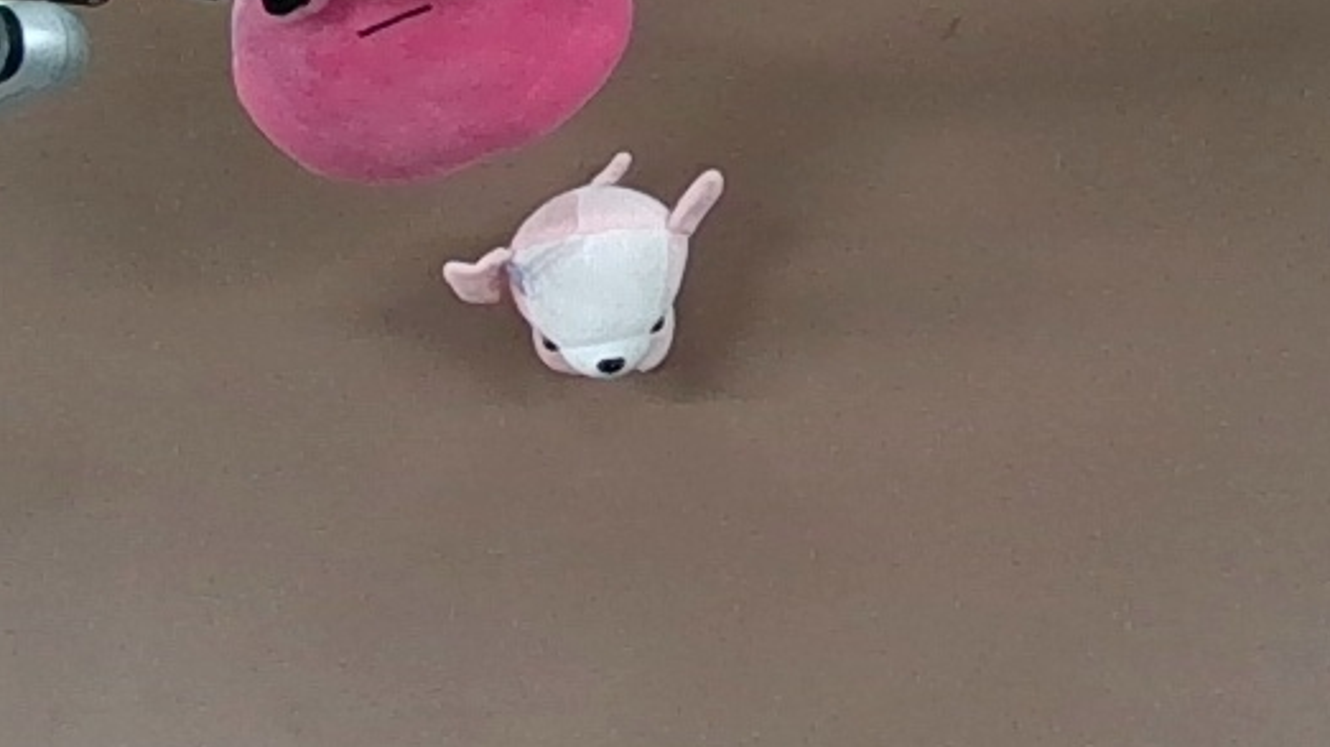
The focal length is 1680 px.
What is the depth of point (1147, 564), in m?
1.06
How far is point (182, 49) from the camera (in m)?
1.20
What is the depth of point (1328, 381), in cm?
110.2
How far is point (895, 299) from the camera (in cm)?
112.4
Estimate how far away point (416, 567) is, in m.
1.07
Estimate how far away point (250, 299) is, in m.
1.14
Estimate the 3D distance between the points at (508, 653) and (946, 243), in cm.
39.4
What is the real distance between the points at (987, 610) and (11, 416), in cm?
65.0
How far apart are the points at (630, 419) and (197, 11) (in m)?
0.44
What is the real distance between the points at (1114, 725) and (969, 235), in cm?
33.0
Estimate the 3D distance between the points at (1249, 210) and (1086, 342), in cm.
15.3
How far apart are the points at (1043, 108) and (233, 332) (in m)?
0.58
